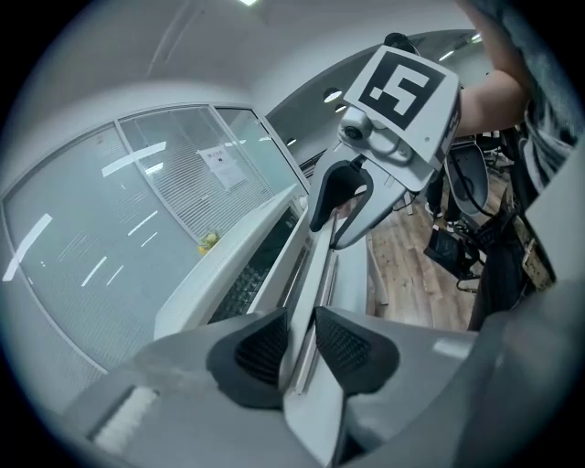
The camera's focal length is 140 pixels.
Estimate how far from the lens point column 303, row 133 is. 482.5 cm
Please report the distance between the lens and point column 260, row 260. 48.9 cm
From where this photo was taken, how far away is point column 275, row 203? 28.1 cm
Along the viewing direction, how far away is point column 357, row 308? 28.3 cm
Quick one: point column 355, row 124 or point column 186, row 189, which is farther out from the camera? point column 186, row 189
